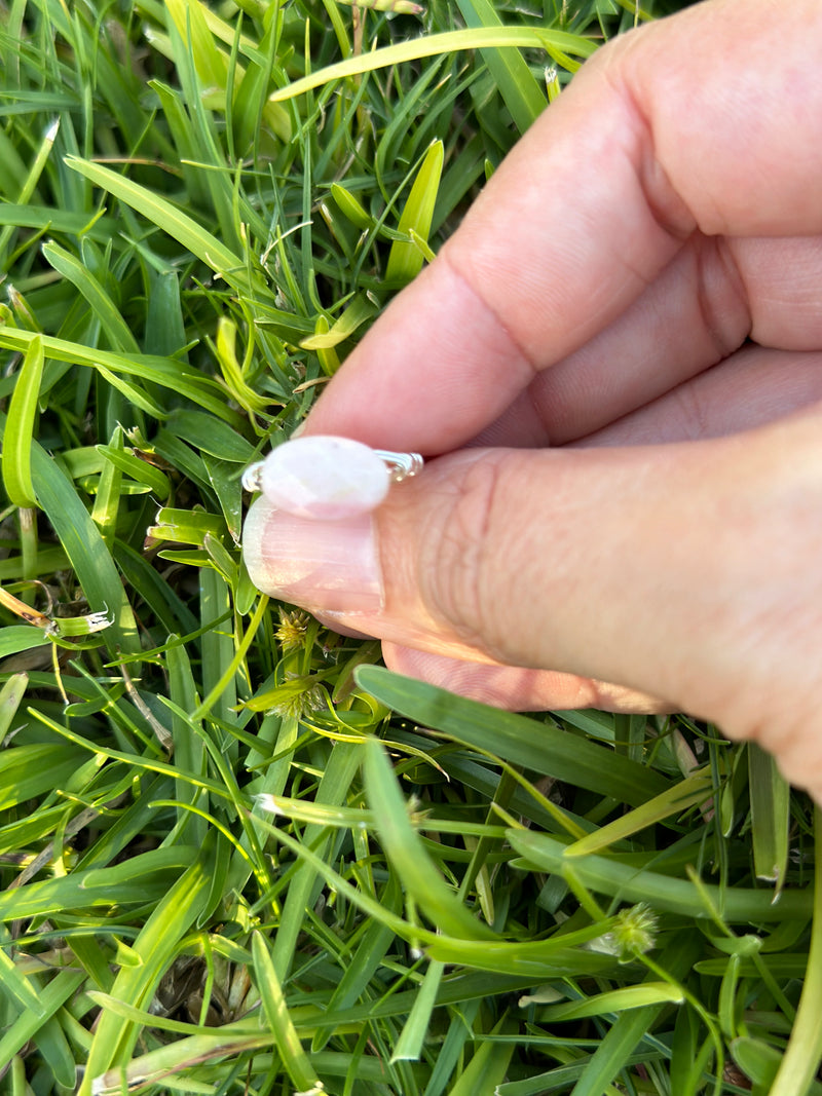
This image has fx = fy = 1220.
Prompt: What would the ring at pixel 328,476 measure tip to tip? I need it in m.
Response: 0.020 m

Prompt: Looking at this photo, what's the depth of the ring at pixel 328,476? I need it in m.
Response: 0.131 m

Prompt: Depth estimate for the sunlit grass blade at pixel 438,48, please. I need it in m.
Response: 0.151 m

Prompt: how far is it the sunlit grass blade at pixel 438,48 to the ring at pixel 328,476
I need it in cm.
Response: 5.9 cm

